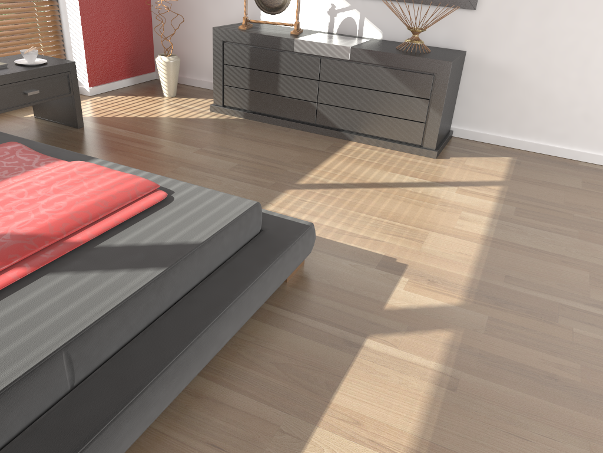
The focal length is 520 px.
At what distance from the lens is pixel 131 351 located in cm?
136

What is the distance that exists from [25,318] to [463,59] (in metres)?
3.12

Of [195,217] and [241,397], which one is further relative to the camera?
[195,217]

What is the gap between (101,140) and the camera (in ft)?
10.7

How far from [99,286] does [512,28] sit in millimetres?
3133

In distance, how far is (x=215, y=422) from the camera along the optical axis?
55.6 inches

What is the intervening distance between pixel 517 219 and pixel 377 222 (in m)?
0.75

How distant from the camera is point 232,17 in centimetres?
422

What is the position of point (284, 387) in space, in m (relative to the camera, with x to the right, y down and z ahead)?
(-0.05, 0.47, 1.54)

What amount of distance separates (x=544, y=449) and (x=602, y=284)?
1031 millimetres

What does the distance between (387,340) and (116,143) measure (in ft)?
7.42

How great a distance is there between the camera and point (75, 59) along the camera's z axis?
4063mm

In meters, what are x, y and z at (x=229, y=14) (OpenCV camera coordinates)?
(-0.58, -1.71, 4.23)

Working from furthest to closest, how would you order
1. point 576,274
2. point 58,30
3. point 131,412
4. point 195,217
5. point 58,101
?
point 58,30 → point 58,101 → point 576,274 → point 195,217 → point 131,412

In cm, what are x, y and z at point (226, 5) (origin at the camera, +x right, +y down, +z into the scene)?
(-60, -178, 420)

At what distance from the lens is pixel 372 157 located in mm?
3322

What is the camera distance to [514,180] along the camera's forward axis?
3134 millimetres

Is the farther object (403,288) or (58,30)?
(58,30)

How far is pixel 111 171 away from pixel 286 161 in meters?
1.36

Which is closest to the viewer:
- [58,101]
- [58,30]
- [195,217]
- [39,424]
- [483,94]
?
[39,424]

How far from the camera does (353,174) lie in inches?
120

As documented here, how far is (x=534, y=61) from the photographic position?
3.43m
